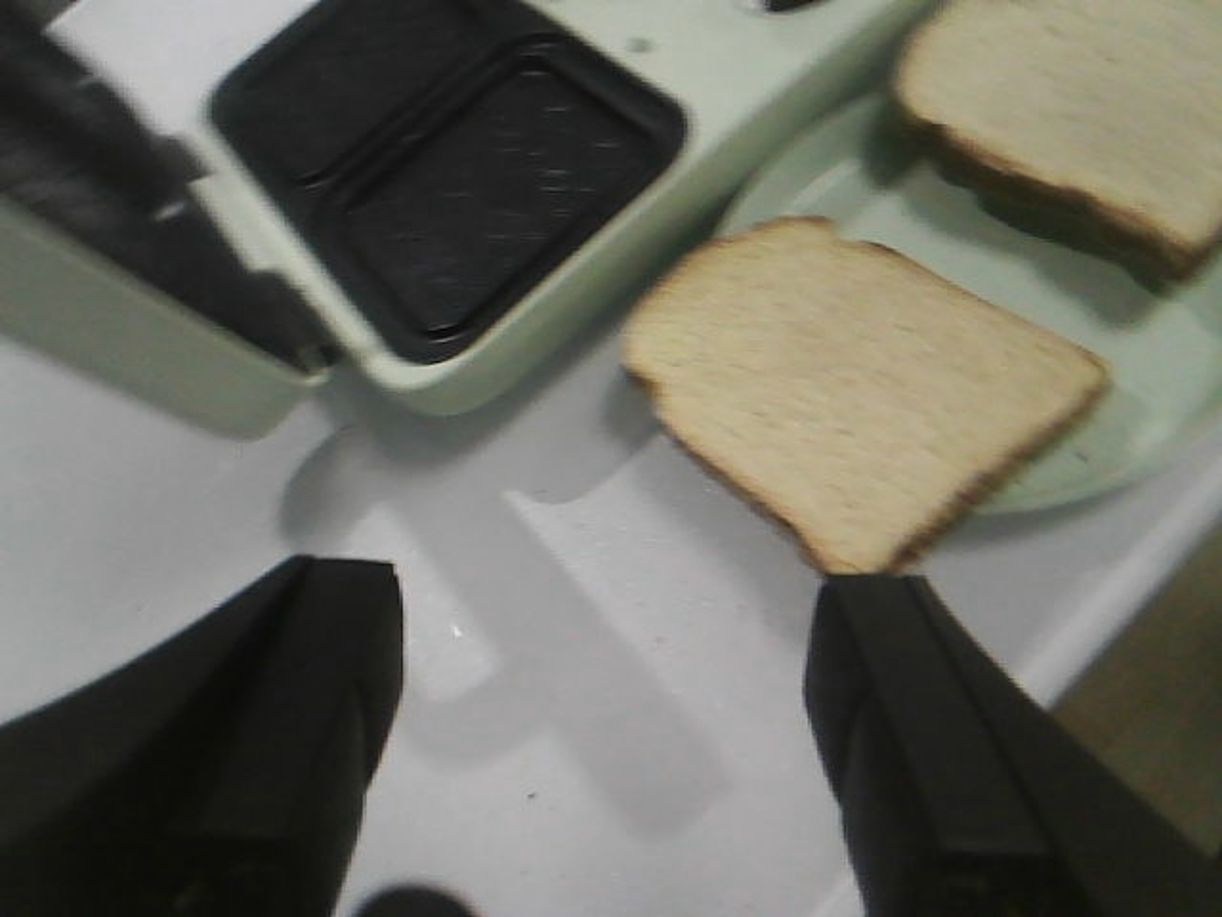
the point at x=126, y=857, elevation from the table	9.4 in
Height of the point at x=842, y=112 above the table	0.9 in
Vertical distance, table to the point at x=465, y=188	2.3 in
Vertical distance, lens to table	11.7 in
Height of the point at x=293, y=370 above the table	4.0 in
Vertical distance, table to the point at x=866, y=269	0.8 in
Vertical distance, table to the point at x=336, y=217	2.4 in
